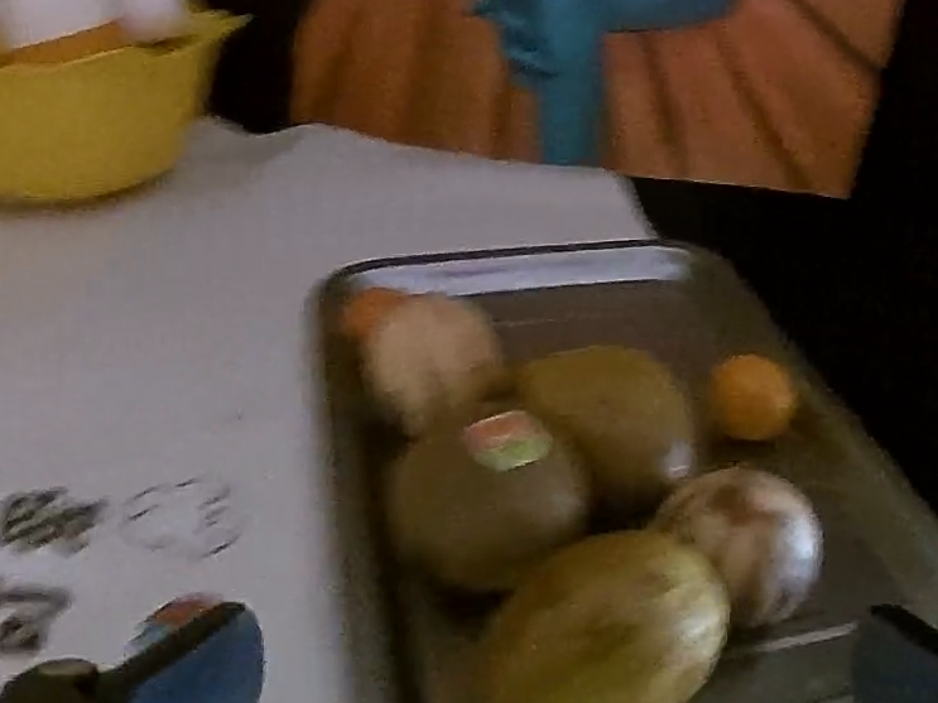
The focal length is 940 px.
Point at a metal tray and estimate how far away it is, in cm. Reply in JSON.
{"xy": [663, 301], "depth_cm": 46.4}
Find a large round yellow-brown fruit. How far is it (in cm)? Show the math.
Position in the image: (614, 630)
Edge pixels: (474, 667), (728, 604)
Apparent span = sqrt((728 - 474)**2 + (667 - 604)**2) = 262 px
Physical span ~ 6.7 cm
Depth = focal length * physical span / apparent span = 940 * 6.7 / 262 = 24.0 cm
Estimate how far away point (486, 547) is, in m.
0.27
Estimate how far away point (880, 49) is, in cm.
92.0
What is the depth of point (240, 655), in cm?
12.0
